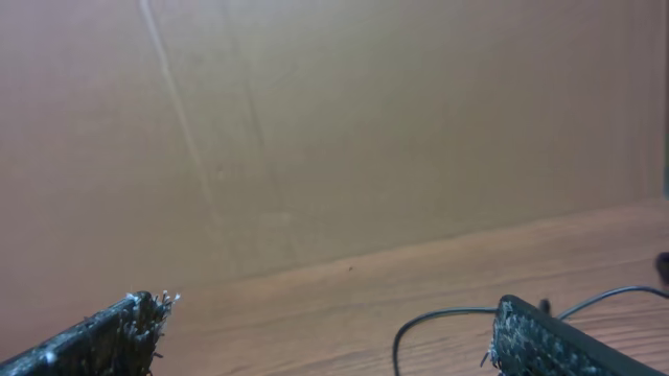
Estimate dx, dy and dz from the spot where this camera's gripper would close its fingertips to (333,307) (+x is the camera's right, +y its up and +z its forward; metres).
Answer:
(0.004, -0.150, 0.422)

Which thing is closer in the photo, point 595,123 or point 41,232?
point 595,123

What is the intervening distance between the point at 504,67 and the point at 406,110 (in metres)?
0.170

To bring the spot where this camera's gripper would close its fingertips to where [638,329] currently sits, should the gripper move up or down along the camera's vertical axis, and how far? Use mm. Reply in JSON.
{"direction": "down", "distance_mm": 113}

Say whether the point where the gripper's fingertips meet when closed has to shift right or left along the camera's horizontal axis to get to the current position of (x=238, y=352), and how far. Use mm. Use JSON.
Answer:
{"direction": "left", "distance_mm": 130}

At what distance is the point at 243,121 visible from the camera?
61.9 cm

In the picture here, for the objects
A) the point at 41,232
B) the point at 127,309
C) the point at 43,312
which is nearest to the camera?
the point at 127,309

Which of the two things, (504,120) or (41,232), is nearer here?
(504,120)

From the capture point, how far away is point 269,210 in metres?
0.658

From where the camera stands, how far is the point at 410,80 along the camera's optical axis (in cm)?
57.1

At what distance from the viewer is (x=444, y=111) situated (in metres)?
0.579

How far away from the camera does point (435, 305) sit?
18.21 inches

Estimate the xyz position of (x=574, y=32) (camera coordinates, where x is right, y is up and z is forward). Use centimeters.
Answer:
(38.1, 24.1, 52.7)

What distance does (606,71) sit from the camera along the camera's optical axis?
0.538 meters

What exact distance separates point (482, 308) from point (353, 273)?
23.1 centimetres

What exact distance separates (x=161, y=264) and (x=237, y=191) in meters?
0.243

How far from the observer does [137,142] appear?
0.648 meters

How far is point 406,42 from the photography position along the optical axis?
1.823 feet

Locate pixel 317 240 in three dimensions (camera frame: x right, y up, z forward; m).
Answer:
(-0.028, -0.106, 0.664)

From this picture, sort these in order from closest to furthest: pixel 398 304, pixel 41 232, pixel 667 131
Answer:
pixel 398 304, pixel 667 131, pixel 41 232

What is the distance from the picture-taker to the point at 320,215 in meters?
0.651

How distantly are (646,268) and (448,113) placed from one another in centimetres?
34.0

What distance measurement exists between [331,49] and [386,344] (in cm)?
45.7

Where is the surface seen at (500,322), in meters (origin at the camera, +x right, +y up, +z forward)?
(0.047, -0.038, 0.093)

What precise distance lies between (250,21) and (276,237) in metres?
0.395

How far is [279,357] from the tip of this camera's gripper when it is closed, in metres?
0.404

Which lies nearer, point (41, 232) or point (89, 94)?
point (89, 94)
